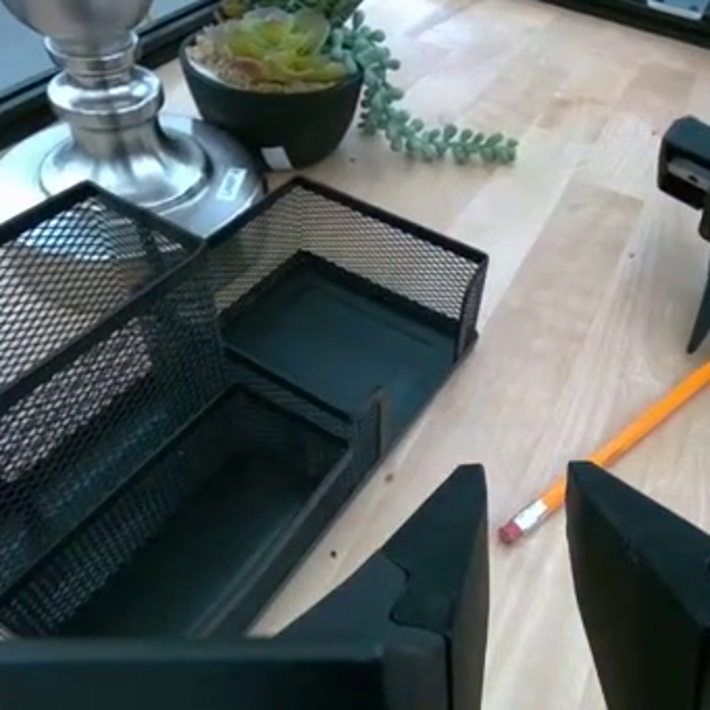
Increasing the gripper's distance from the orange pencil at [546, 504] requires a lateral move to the left.
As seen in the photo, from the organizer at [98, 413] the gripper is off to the right.
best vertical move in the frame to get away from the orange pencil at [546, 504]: up
